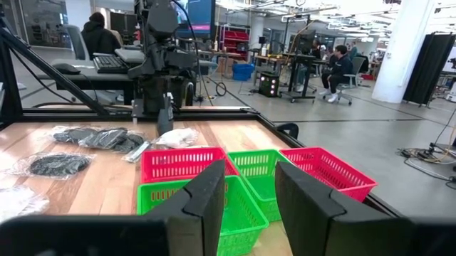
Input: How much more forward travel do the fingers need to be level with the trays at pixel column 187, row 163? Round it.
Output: around 31 cm
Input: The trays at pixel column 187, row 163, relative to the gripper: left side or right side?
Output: left
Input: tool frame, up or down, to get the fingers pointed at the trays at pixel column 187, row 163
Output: down
